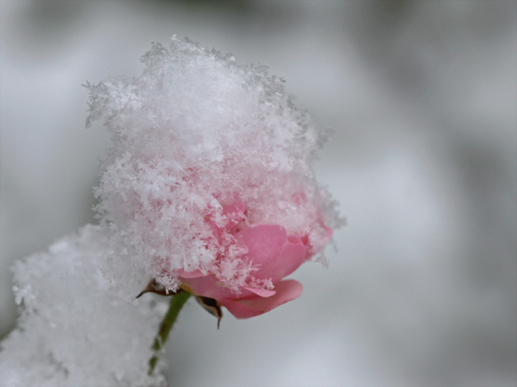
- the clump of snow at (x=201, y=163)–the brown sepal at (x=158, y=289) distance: 0.027 metres
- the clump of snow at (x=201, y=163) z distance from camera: 0.078 metres
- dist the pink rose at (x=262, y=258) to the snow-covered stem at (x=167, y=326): 0.032 metres
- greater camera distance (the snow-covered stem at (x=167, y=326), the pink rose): the snow-covered stem
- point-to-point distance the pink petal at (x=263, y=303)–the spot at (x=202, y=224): 0.019 metres
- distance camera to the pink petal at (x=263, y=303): 0.089 metres
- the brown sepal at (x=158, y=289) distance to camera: 0.092 metres
